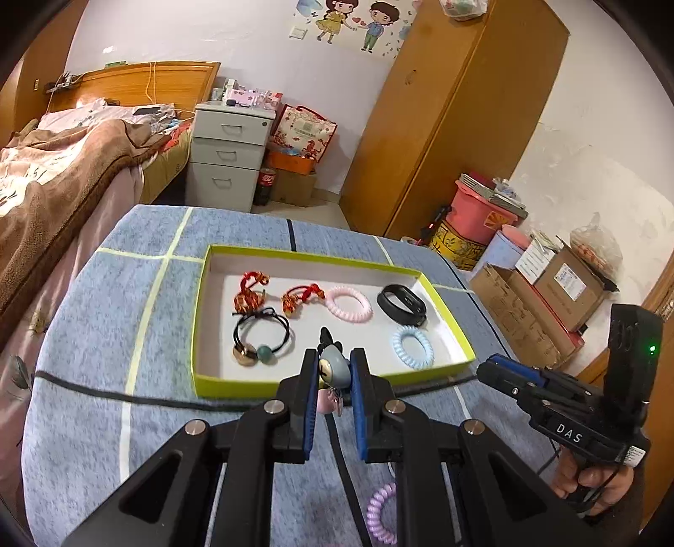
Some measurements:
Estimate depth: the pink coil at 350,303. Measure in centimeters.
It's roughly 29.4 cm from the lens.
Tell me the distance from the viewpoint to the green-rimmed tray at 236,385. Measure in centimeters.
Depth: 15.4 cm.
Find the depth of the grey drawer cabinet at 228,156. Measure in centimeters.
It's 107.3 cm away.
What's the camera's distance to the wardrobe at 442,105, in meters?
0.779 m from the camera.
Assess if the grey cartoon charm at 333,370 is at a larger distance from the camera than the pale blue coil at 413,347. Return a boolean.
false
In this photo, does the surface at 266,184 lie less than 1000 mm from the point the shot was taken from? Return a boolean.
false
